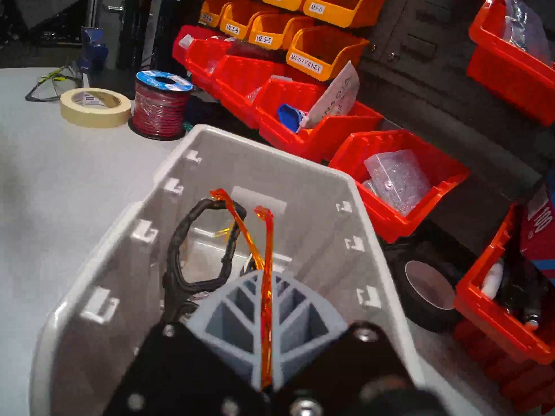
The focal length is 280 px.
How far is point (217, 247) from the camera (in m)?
0.301
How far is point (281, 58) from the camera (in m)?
0.463
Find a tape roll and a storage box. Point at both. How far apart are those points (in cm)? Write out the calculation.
Tape roll: pixel (80, 105), depth ≈ 42.0 cm
Storage box: pixel (324, 239), depth ≈ 24.6 cm
Offset across the image ≈ 40.8 cm
Depth offset = 42.0 - 24.6 = 17.4 cm
Total distance = sqrt(offset across the image^2 + depth offset^2) = sqrt(40.8^2 + 17.4^2) = 44.4 cm
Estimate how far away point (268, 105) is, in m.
0.352
